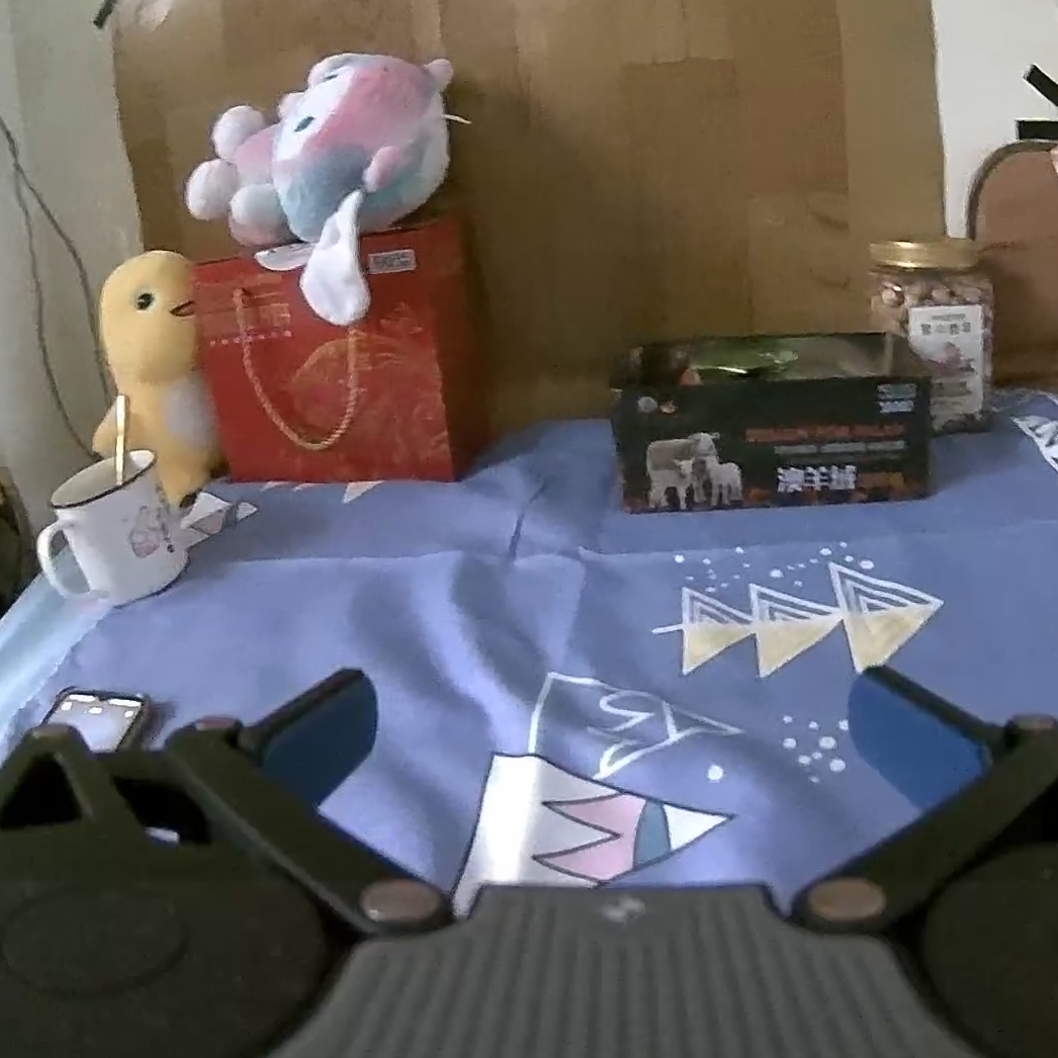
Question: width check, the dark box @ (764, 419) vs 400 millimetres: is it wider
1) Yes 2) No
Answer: 2

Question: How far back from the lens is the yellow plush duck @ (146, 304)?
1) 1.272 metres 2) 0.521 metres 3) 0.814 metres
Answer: 2

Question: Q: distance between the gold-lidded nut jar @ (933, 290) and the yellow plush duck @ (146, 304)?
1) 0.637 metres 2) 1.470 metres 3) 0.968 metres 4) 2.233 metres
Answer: 1

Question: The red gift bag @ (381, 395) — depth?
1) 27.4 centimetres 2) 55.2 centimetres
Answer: 2

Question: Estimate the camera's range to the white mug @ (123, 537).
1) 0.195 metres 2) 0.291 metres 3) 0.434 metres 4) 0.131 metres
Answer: 3

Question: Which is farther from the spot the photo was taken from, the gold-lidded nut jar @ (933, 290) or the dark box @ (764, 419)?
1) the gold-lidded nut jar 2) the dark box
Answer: 1

